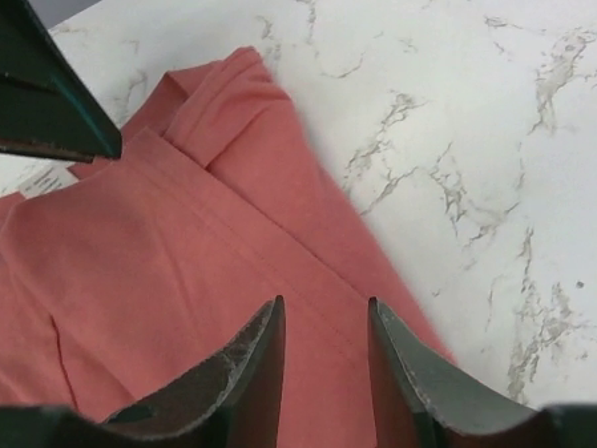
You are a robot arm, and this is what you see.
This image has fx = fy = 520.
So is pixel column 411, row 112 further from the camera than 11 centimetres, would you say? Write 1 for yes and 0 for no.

1

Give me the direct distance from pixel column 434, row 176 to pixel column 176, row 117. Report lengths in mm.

138

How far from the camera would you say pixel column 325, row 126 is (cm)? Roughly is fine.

28

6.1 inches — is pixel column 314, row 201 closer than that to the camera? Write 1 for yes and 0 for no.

0

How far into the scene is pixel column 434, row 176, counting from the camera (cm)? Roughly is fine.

25

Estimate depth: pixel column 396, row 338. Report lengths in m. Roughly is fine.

0.11

